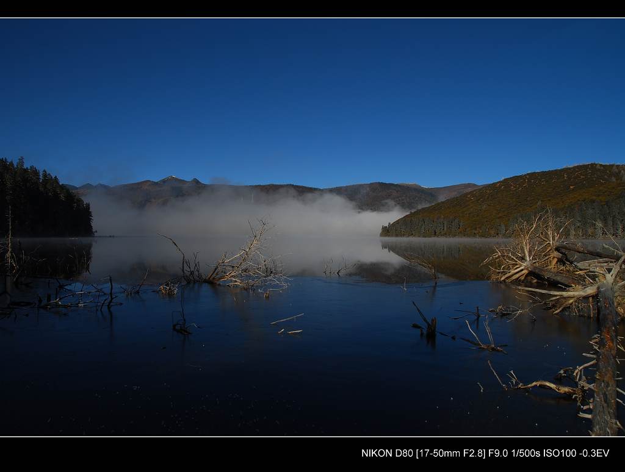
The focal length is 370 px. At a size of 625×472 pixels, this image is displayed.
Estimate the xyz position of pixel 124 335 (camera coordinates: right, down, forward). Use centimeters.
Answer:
(-613, 323, 1203)

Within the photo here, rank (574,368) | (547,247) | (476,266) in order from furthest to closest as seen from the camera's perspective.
(476,266) > (547,247) > (574,368)

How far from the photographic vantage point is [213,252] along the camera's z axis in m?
49.9

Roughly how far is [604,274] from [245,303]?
14.2m

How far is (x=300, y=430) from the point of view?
20.9 ft

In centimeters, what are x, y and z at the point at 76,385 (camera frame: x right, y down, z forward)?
(-515, 327, 805)

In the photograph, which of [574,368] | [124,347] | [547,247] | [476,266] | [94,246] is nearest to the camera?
[574,368]

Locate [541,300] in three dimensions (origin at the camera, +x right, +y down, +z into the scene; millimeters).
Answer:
(9990, 2814, 16141)

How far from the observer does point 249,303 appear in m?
17.6

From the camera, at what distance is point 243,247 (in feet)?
78.4

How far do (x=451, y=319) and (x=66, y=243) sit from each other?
72820 mm

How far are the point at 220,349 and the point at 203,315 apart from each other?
453 cm

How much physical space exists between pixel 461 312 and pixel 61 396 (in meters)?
14.0

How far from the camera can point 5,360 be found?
9.55 meters

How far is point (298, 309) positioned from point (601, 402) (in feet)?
39.4

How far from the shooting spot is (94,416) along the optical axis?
6.71m

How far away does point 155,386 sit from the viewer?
808cm

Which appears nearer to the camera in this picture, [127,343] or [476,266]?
[127,343]

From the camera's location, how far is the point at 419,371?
9125 millimetres

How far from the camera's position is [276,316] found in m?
14.9

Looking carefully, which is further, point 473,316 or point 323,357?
point 473,316

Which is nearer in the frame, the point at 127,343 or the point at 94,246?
the point at 127,343

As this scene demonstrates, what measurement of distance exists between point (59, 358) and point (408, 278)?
21.2m
